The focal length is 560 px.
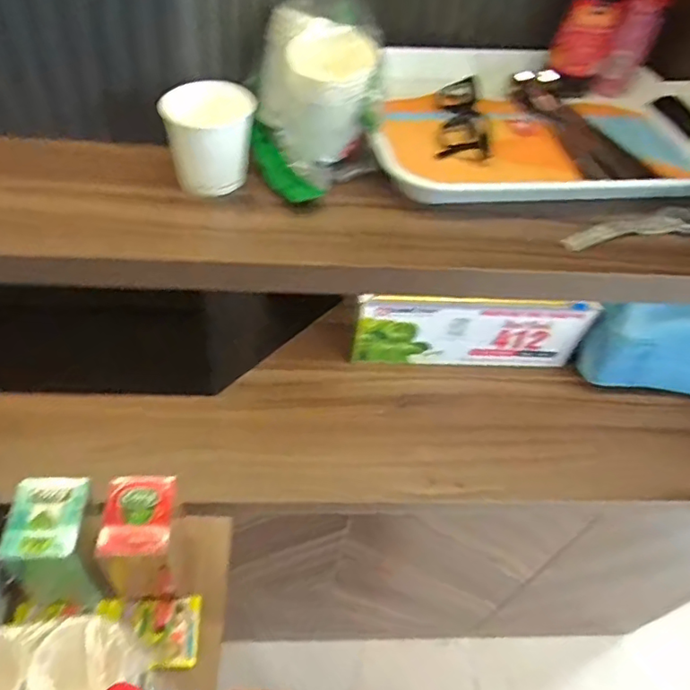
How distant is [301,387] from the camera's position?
2.847 ft

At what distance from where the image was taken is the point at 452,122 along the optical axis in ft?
1.95

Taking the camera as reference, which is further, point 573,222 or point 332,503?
point 332,503

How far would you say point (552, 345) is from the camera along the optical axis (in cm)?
93.1

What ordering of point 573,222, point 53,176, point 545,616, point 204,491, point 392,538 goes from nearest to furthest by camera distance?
point 53,176 → point 573,222 → point 204,491 → point 392,538 → point 545,616

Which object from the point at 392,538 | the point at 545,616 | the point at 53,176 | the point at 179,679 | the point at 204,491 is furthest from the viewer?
the point at 545,616

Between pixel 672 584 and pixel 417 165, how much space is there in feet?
3.15

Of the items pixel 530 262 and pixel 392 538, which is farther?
pixel 392 538

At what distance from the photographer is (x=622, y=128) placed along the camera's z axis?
67.1cm

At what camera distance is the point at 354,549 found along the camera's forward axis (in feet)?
2.98

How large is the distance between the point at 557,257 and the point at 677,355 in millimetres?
561

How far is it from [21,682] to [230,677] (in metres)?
1.02

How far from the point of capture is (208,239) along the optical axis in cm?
45.6

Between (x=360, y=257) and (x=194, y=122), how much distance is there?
0.560 ft

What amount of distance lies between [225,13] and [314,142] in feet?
0.42

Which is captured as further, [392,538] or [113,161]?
[392,538]

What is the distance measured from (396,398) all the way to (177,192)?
0.53 metres

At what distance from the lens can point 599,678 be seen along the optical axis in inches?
60.77

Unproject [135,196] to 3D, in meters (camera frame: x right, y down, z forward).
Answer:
(-0.184, -0.130, 0.476)

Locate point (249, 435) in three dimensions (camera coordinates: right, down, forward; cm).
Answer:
(-13.6, 12.8, 80.5)

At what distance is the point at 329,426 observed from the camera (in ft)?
2.78

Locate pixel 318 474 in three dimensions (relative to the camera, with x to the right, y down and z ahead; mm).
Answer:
(-39, 181, 810)

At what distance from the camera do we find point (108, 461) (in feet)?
2.50
